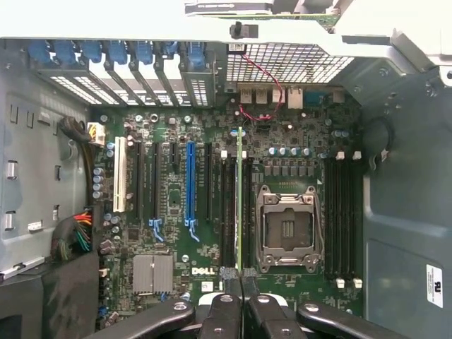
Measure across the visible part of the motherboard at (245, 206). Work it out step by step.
Real size ≈ 30.5 cm
Opposite edges: (105, 214), (361, 201)
Apparent size = sqrt((361 - 105)^2 + (214 - 201)^2) = 256 px
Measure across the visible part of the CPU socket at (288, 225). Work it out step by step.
Real size ≈ 8.3 cm
Opposite edges: (288, 194), (288, 265)
Apparent size = 265 - 194 = 71 px
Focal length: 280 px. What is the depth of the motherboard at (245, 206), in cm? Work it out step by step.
Depth = focal length * real size / apparent size = 280 * 30.5 / 256 = 33.4 cm
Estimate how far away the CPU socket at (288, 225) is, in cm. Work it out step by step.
Depth = focal length * real size / apparent size = 280 * 8.3 / 71 = 32.7 cm
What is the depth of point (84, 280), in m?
0.27
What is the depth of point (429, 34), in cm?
19.4
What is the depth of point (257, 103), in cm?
32.3
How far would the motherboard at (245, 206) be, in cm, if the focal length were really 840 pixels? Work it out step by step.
Depth = focal length * real size / apparent size = 840 * 30.5 / 256 = 100.1 cm
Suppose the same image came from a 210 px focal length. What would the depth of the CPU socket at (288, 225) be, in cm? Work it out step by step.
Depth = focal length * real size / apparent size = 210 * 8.3 / 71 = 24.5 cm
